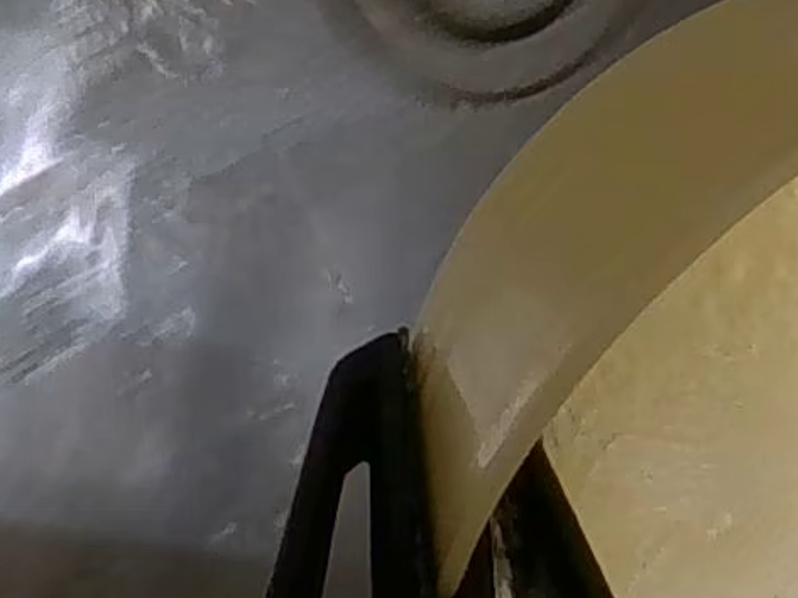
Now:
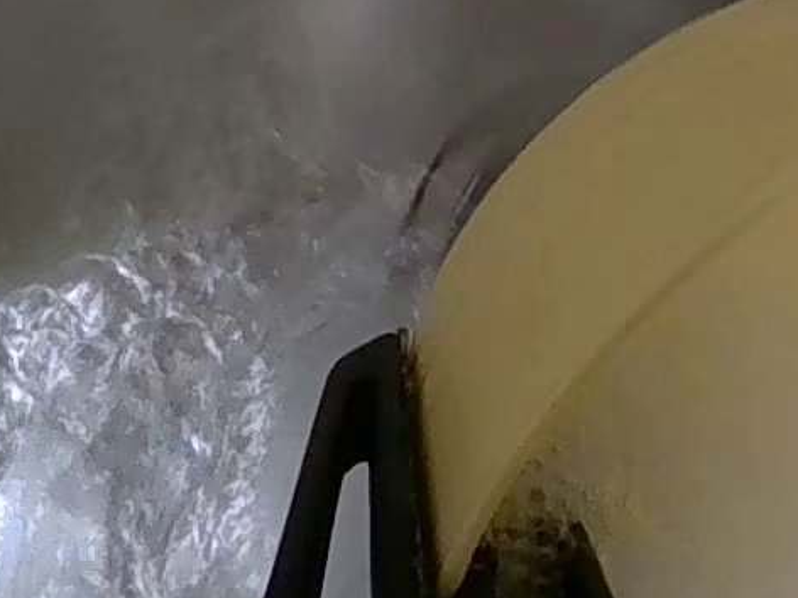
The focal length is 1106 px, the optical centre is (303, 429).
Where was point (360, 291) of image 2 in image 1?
out of view
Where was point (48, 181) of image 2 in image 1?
out of view
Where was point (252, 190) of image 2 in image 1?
out of view
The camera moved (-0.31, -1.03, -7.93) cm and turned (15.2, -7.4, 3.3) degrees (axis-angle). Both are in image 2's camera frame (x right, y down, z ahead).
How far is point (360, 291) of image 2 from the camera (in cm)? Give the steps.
Match in image 1: out of view, so can't triangulate
Depth ≈ 38.8 cm
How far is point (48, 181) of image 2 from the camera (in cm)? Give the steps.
Match in image 1: out of view, so can't triangulate
Depth ≈ 34.8 cm
